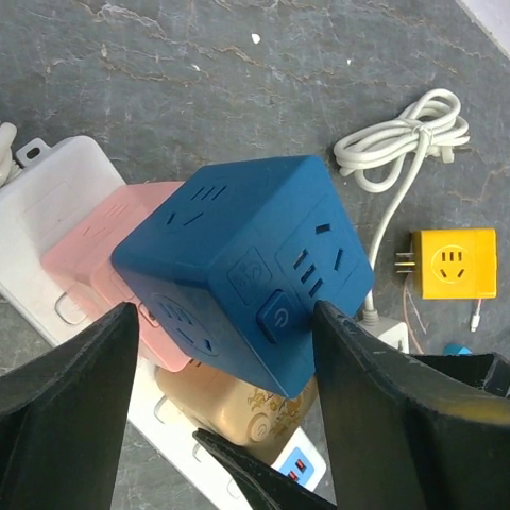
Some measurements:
Which way, left or right in the image, would the blue cube plug seen at (244, 250) be shoved if the power strip seen at (16, 223) were pushed straight into it? Answer: right
If the rule is 'grab the power strip seen at (16, 223) unless it is closer to the camera than the blue cube plug seen at (244, 250)', should the power strip seen at (16, 223) be grabbed? Answer: yes
Answer true or false: the power strip seen at (16, 223) is to the left of the blue cube plug seen at (244, 250). Answer: true
Suppose someone insists the power strip seen at (16, 223) is not farther from the camera than the blue cube plug seen at (244, 250). Are they right or wrong? Answer: wrong
